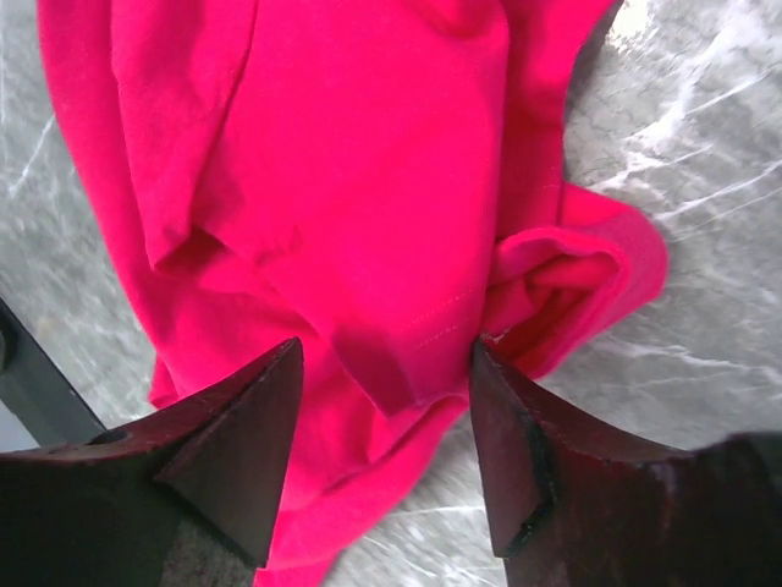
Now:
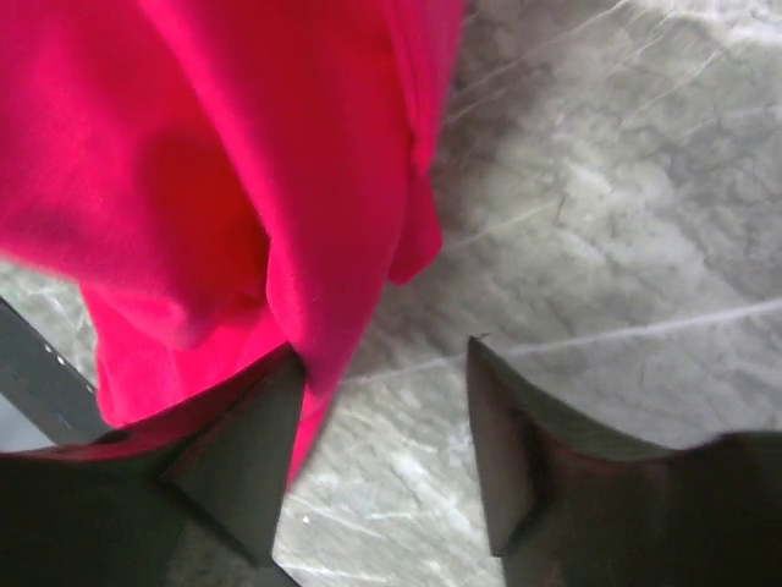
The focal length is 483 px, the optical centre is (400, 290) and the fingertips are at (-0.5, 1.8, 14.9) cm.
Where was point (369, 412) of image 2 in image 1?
[385, 541]
